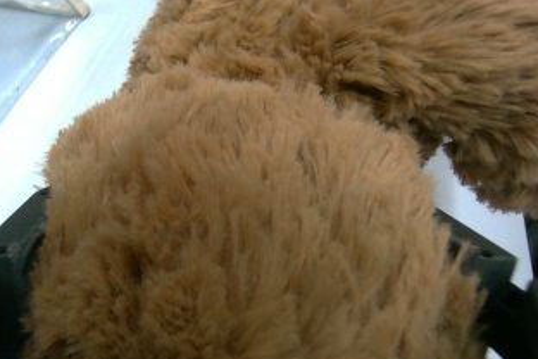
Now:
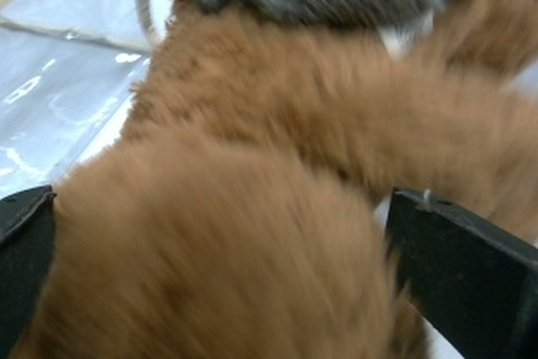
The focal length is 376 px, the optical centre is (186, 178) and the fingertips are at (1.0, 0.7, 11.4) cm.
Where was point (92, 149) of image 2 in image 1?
[4, 128]
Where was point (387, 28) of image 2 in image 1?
out of view
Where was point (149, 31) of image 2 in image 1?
out of view
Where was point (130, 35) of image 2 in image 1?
out of view
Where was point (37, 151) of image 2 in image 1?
out of view
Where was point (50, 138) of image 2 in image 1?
out of view
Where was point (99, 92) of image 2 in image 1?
[13, 62]
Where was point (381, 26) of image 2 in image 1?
out of view
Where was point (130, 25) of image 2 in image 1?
out of view
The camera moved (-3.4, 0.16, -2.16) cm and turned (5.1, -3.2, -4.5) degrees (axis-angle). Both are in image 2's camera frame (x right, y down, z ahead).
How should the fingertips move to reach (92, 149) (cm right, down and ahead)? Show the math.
Same point in image 1: (4, 128)
Lens distortion: small
Corrected for the turn = (4, 128) rotated by (-5.1, 3.2, 4.5) degrees = (34, 150)
Shift in x = 34 − 92 = -58 px
Pixels from centre = 34 − 186 = -152 px
Depth = (focal length × move right − pixels from centre × move ahead) ÷ shift = (376 × (-3.4) − (-152) × (-2.16)) ÷ (-58) = (-1278.4 − 328.32) ÷ (-58) = -1606.72 ÷ (-58) = 27.7 cm
Right of the camera = (x − centre x) × depth ÷ focal length = (92 − 186) × 27.7 ÷ 376 = -6.9 cm
Down from the camera = (y − centre y) × depth ÷ focal length = (149 − 178) × 27.7 ÷ 376 = -2.1 cm
From the fingertips = (right, down, depth) − fingertips = (-6.9, -2.1, 27.7) − (1.0, 0.7, 11.4) = (-7.9, -2.8, 16.3) cm
Between the fingers? no
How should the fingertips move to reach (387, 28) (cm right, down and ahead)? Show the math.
Same point in image 1: out of view, so can't triangulate
Depth by eye ≈ 12.2 cm
Right of the camera = (x − centre x) × depth ÷ focal length = (387 − 186) × 12.2 ÷ 376 = 6.5 cm
Down from the camera = (y − centre y) × depth ÷ focal length = (28 − 178) × 12.2 ÷ 376 = -4.9 cm
From the fingertips = (right, down, depth) − fingertips = (6.5, -4.9, 12.2) − (1.0, 0.7, 11.4) = (5.5, -5.6, 0.8) cm
Between the fingers? no
